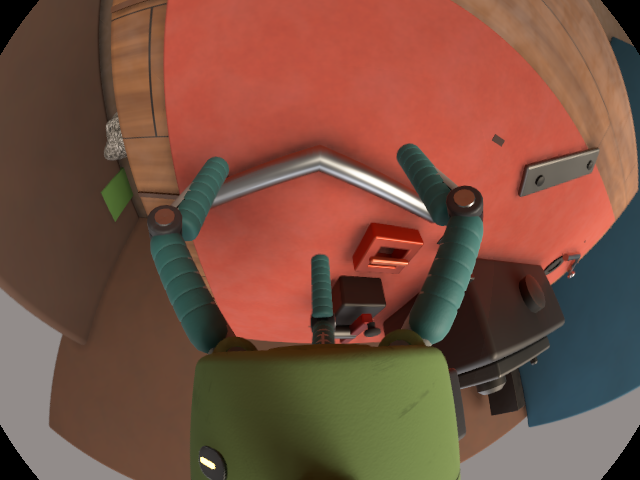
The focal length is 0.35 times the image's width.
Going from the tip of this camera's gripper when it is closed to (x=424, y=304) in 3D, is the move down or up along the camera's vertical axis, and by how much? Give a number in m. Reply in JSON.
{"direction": "down", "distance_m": 0.042}

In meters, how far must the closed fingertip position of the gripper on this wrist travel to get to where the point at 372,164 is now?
0.085

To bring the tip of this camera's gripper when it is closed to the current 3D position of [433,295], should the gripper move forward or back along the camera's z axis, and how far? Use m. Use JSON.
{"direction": "back", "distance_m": 0.072}

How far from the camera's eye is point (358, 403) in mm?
30

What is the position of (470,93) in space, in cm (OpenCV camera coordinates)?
(12.3, -12.0, 12.5)

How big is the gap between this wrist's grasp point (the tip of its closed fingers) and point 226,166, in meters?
0.053

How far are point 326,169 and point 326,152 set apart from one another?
1.3cm

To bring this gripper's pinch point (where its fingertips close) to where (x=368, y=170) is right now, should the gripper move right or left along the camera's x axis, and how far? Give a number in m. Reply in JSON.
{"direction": "right", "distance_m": 0.042}

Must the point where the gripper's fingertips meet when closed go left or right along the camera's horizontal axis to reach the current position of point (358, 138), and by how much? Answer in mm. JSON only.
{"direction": "right", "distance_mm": 34}

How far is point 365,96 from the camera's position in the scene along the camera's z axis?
13.7 cm

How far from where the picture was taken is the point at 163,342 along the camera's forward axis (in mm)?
790

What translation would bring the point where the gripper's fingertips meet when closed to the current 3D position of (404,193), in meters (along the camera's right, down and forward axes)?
(0.078, -0.017, 0.058)

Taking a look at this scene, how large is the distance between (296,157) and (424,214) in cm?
13.3

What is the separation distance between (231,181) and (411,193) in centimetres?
15.9

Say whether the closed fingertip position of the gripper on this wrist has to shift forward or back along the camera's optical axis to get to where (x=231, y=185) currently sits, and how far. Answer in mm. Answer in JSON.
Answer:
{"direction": "forward", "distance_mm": 44}

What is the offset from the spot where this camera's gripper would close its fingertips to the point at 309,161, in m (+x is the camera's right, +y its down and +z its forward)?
(-0.005, -0.034, 0.030)

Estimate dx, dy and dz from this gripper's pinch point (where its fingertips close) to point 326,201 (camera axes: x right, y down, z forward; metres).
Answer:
(0.009, -0.014, 0.087)

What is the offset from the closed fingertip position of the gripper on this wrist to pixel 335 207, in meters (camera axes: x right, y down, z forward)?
(0.018, -0.009, 0.094)

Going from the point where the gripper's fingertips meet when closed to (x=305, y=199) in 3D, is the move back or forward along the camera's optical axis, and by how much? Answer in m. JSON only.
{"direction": "forward", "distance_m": 0.084}

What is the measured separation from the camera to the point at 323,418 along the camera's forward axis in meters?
0.028
